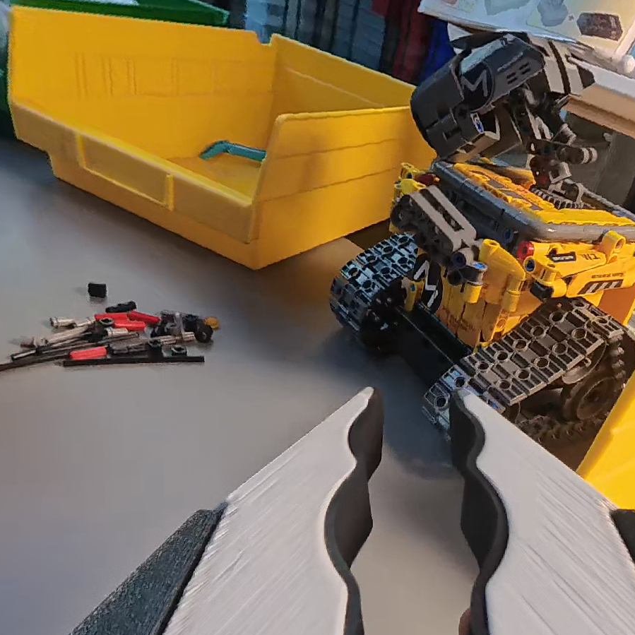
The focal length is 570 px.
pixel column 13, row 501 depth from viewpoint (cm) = 22.6
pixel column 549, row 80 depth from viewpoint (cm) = 27.3
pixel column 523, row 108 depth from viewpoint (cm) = 29.6
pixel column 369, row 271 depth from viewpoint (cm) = 34.8
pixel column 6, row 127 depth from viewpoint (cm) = 55.9
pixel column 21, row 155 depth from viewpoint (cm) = 54.3
